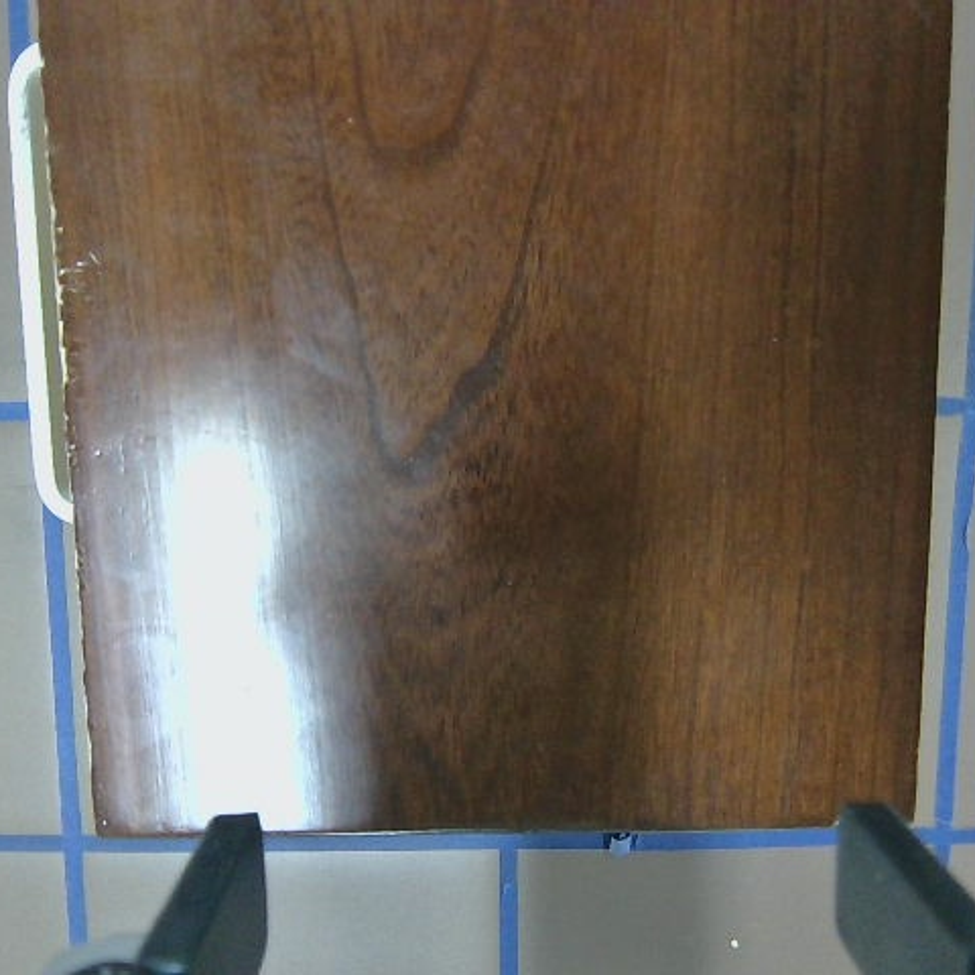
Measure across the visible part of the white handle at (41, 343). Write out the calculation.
Real size: about 15.7 cm
Opposite edges: (22, 56), (53, 512)
Apparent size = sqrt((53 - 22)^2 + (512 - 56)^2) = 457 px
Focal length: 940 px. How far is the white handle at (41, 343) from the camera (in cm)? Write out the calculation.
Depth = focal length * real size / apparent size = 940 * 15.7 / 457 = 32.3 cm
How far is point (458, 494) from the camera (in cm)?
28.2
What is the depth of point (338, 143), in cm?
26.8
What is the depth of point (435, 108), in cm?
26.7
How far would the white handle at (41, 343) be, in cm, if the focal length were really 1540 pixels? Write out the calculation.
Depth = focal length * real size / apparent size = 1540 * 15.7 / 457 = 52.9 cm
